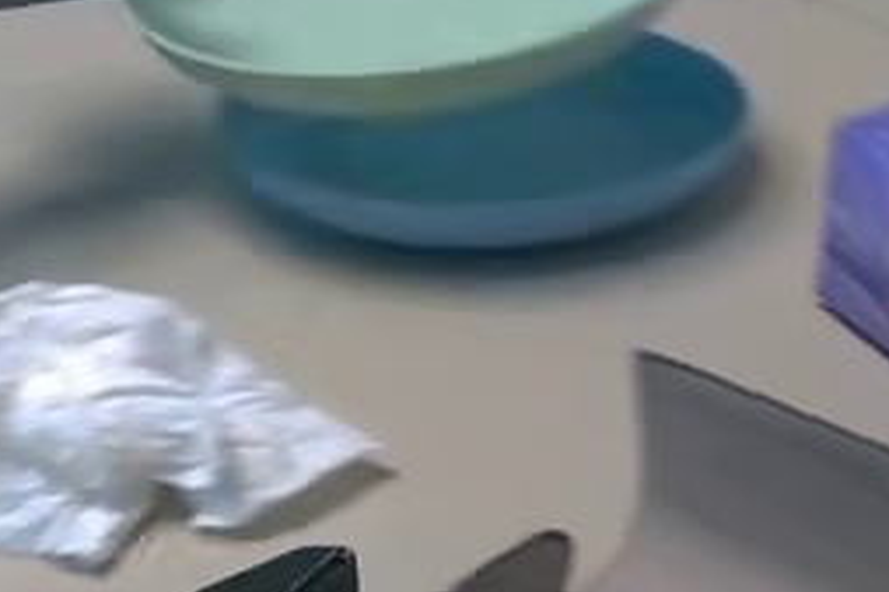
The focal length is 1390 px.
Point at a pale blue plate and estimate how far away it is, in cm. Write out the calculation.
Pixel: (488, 148)
Opposite edges: (252, 195), (749, 116)
Span in the image = √((749 − 252)² + (195 − 116)²) = 503 px
Real span ≈ 17.2 cm
Distance from the camera = focal length × real span ÷ span in the image = 1390 × 17.2 ÷ 503 = 47.5 cm
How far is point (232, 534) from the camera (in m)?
0.322
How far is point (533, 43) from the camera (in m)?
0.397
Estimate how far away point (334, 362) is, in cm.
38.4
